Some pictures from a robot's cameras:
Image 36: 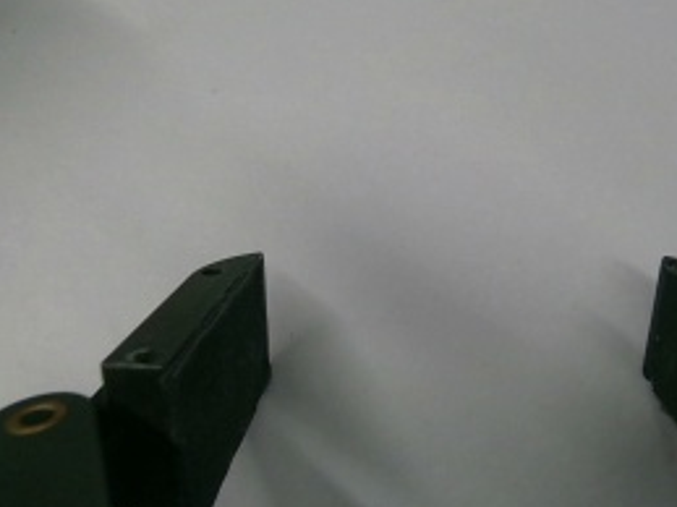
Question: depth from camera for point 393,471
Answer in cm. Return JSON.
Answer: {"value_cm": 9.6}

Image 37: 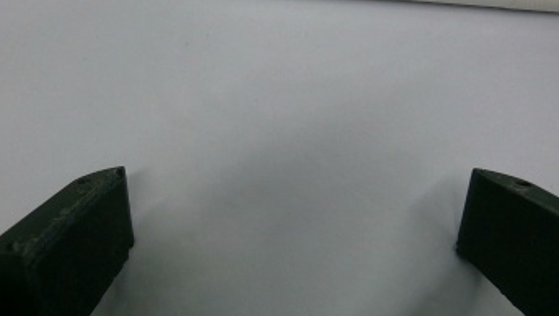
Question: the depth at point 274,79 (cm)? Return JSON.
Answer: {"value_cm": 12.4}

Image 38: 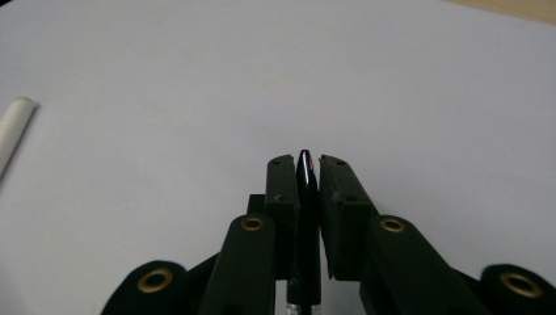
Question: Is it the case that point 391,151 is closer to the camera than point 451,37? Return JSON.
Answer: {"value": true}

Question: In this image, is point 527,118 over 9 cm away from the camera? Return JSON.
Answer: {"value": true}

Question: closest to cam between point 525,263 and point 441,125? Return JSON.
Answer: {"value": "point 525,263"}

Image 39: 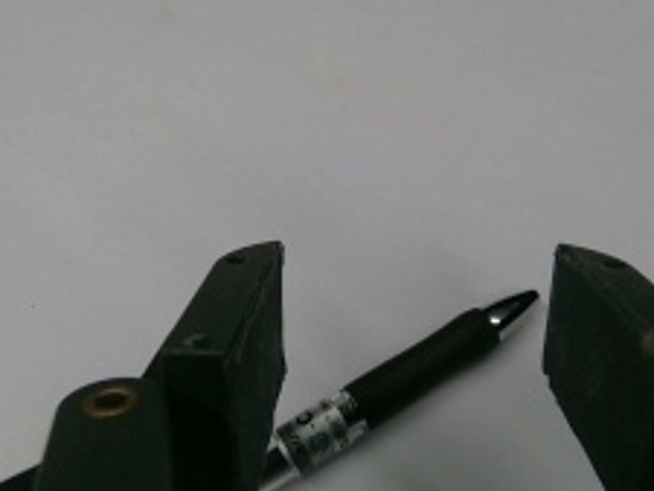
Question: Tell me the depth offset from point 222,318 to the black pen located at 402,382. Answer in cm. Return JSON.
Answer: {"value_cm": 6.6}

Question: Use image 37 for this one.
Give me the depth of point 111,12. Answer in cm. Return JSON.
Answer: {"value_cm": 13.6}

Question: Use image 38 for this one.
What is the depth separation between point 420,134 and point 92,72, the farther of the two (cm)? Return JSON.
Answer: {"value_cm": 7.1}

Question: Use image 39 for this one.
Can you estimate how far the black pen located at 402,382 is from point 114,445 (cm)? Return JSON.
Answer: {"value_cm": 9.2}

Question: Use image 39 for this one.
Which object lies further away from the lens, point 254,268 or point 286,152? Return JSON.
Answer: {"value": "point 286,152"}

